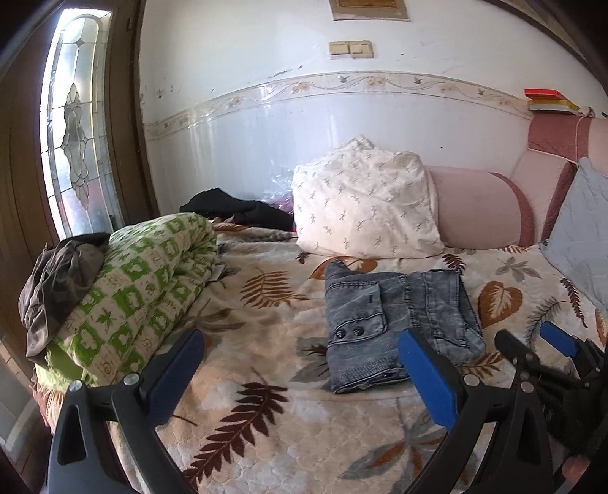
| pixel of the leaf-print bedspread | column 266, row 380 |
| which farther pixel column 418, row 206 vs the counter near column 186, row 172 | No counter in view |
